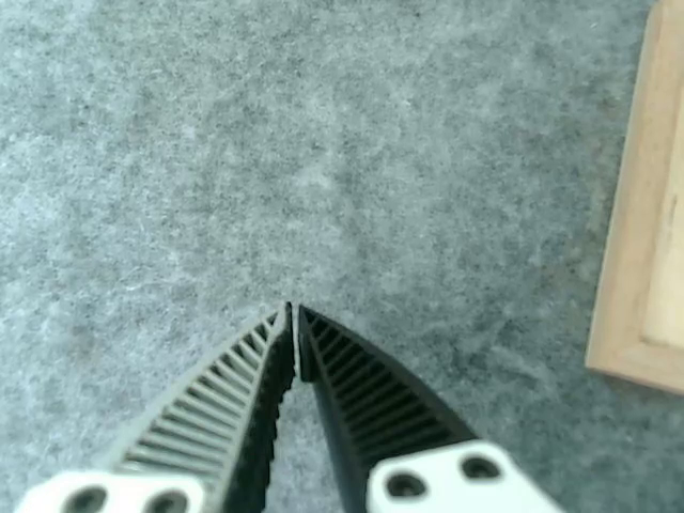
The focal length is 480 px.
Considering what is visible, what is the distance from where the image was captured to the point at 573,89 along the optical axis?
15.8 centimetres

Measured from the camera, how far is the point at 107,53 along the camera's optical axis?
171mm

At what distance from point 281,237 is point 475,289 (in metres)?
0.06

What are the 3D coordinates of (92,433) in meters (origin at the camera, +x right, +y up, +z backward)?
(-0.074, -0.052, -0.144)

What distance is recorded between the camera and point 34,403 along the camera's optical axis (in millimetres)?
148

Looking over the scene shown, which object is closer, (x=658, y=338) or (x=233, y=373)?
(x=233, y=373)

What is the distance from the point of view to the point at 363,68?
0.538 feet

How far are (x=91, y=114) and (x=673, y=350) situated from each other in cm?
19.6

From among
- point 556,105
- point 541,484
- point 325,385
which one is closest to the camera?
point 325,385

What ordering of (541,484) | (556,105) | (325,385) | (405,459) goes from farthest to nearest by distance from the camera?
(556,105) > (541,484) > (325,385) > (405,459)

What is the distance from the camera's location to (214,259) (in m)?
0.15

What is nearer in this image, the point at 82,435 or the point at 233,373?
the point at 233,373

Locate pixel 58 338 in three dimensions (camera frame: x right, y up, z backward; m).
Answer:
(-0.088, -0.025, -0.152)

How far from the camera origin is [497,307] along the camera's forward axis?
0.14 meters

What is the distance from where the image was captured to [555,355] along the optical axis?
141 millimetres

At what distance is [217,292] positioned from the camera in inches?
5.95

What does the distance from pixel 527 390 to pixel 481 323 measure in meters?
0.02

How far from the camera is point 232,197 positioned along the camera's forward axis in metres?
0.16

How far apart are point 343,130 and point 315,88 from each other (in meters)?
0.02

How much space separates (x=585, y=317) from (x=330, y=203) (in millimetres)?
84

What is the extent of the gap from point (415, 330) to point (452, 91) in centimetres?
8.0

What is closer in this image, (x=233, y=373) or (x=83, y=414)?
(x=233, y=373)

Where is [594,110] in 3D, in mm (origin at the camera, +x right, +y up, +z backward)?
(82, 48, -156)
